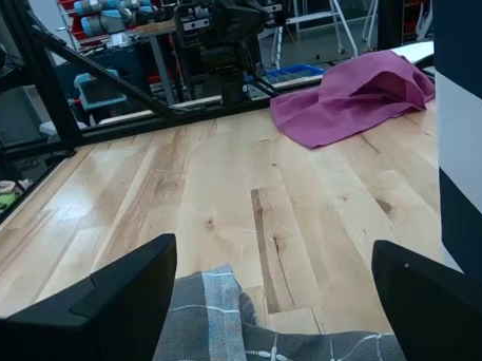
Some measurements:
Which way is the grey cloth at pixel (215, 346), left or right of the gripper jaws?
From what I can see, left.

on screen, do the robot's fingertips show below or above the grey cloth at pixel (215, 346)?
The robot's fingertips appear above the grey cloth at pixel (215, 346) in the picture.

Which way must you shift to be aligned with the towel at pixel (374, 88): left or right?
right

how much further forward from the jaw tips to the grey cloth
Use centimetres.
Around 5.3 centimeters forward.

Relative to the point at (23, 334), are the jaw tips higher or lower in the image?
The jaw tips are higher in the image.

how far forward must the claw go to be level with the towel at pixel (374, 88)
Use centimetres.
41.1 centimeters or so.

